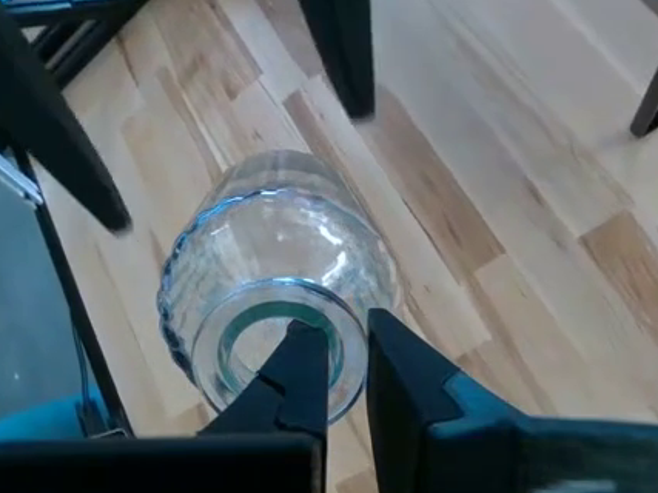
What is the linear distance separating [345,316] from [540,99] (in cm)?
35.8

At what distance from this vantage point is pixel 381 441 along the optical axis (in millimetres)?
92

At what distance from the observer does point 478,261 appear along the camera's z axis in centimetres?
39.9

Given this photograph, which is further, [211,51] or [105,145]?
[105,145]

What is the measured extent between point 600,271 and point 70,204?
0.548 meters

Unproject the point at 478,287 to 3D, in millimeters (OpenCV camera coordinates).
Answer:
(115, 32, 397)

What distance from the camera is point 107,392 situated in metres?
0.525

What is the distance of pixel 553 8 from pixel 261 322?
15.97 inches

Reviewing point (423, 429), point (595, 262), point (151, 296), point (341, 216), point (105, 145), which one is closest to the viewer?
point (423, 429)

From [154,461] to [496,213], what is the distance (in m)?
0.393

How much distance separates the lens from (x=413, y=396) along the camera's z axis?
0.238 feet

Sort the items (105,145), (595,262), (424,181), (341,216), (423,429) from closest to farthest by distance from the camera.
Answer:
(423,429)
(341,216)
(595,262)
(424,181)
(105,145)

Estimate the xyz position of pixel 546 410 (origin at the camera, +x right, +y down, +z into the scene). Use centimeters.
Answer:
(15.6, 11.8, 37.1)

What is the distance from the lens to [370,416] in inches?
3.91

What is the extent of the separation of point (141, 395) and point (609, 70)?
50.8 cm

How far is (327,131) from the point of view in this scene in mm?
460

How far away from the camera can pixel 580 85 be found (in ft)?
1.264

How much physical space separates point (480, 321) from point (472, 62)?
209mm

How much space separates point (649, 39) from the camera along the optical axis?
37.1cm

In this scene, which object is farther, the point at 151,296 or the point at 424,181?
the point at 151,296

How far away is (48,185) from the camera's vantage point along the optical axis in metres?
0.596

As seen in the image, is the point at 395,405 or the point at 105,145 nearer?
the point at 395,405

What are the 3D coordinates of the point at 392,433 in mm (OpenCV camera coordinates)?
(10, 31, 84)
